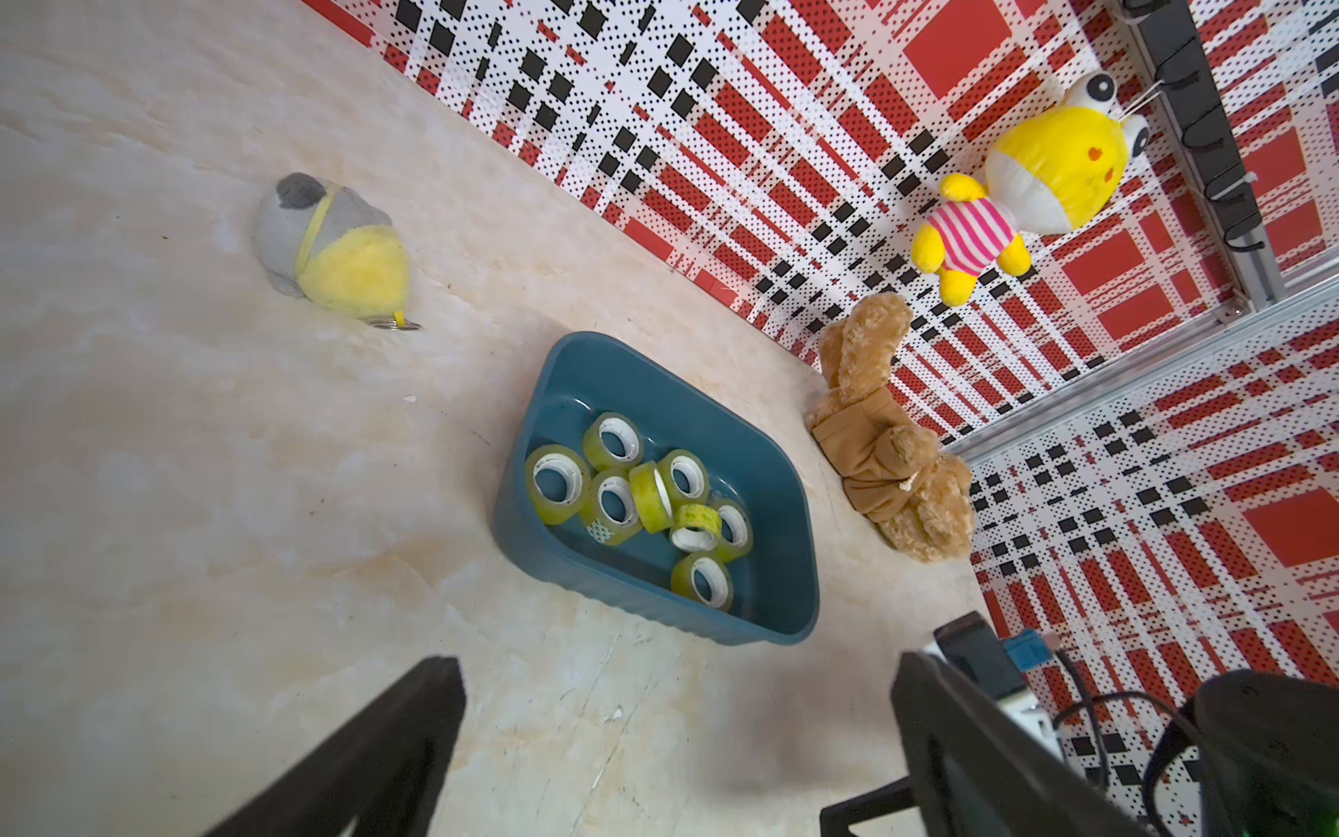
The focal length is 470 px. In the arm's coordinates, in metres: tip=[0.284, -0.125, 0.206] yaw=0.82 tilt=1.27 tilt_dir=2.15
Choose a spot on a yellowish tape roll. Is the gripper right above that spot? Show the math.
Yellowish tape roll: pixel (551, 457)
Where the gripper would land: (405, 775)
Error right in the picture ≈ 0.029 m
Error up in the picture ≈ 0.167 m
Picture right, in the arm's axes = (cos(yaw), sin(yaw)) = (cos(0.82), sin(0.82)) = (0.682, 0.731)
Picture up, in the arm's axes = (-sin(yaw), cos(yaw)) = (-0.731, 0.682)
Move = error right × picture right + error up × picture up = 0.029 × (0.682, 0.731) + 0.167 × (-0.731, 0.682) = (-0.102, 0.135) m
New position = tip + move = (0.284, -0.125) + (-0.102, 0.135) = (0.182, 0.010) m
Distance to move = √((-0.102)² + 0.135²) = 0.169 m
Lined up (within 0.02 m)? 0.169 ≥ 0.02, so no
